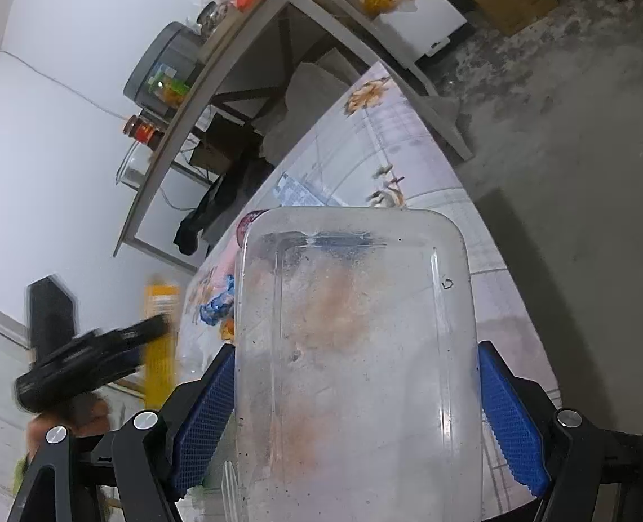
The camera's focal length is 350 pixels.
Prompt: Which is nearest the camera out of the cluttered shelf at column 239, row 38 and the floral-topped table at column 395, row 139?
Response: The floral-topped table

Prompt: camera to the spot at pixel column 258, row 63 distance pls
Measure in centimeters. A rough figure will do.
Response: ~161 cm

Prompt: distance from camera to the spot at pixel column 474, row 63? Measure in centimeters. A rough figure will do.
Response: ~107 cm

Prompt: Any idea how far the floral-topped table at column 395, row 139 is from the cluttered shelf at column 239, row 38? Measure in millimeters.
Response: ~566 mm

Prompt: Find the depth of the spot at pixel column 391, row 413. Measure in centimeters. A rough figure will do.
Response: ~11 cm

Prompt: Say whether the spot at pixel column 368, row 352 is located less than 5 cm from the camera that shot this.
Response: No

